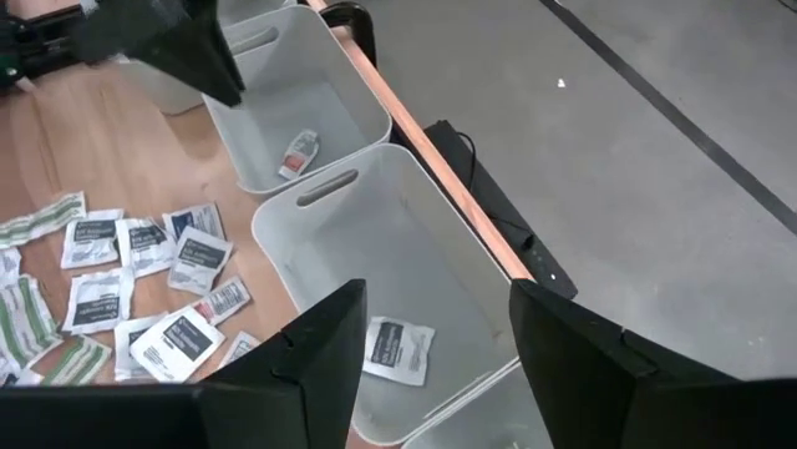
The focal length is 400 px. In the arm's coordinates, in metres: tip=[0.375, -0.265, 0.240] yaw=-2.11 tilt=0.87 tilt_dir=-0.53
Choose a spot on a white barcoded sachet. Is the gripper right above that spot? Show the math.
White barcoded sachet: at (178, 343)
Where the gripper would land: (423, 395)
Offset right in the image ≈ -0.203 m
Offset up in the image ≈ 0.038 m
Image right, in the arm's axes = (cos(yaw), sin(yaw)) = (cos(-2.11), sin(-2.11)) = (-0.513, -0.858)
Image up, in the arm's axes = (-sin(yaw), cos(yaw)) = (0.858, -0.513)
Move = offset right * image right + offset up * image up = -0.203 * (-0.513, -0.858) + 0.038 * (0.858, -0.513) = (0.137, 0.155) m
Goal = tip + move = (0.375, -0.265) + (0.137, 0.155) = (0.512, -0.110) m
Distance to move = sqrt(0.137^2 + 0.155^2) = 0.207 m
Lined up (within 0.02 m)? 0.207 >= 0.02, so no
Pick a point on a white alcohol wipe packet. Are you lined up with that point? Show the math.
White alcohol wipe packet: at (396, 338)
Where the gripper would land: (423, 395)
Offset right in the image ≈ -0.022 m
Offset up in the image ≈ 0.044 m
Image right, in the arm's axes = (cos(yaw), sin(yaw)) = (cos(-2.11), sin(-2.11)) = (-0.513, -0.858)
Image up, in the arm's axes = (-sin(yaw), cos(yaw)) = (0.858, -0.513)
Move = offset right * image right + offset up * image up = -0.022 * (-0.513, -0.858) + 0.044 * (0.858, -0.513) = (0.049, -0.004) m
Goal = tip + move = (0.375, -0.265) + (0.049, -0.004) = (0.424, -0.269) m
Distance to move = sqrt(0.049^2 + (-0.004)^2) = 0.049 m
Lined up (within 0.02 m)? 0.049 >= 0.02, so no
